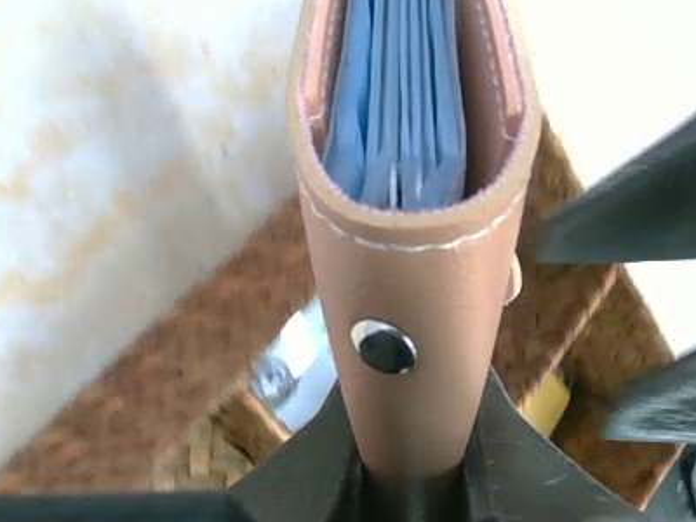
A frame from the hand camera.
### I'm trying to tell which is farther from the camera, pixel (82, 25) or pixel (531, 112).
pixel (82, 25)

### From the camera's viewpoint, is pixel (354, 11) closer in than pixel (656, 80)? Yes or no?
yes

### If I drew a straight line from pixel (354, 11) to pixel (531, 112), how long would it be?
1.2 inches

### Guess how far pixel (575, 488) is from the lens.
3.2 inches

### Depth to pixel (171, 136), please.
11.1 inches

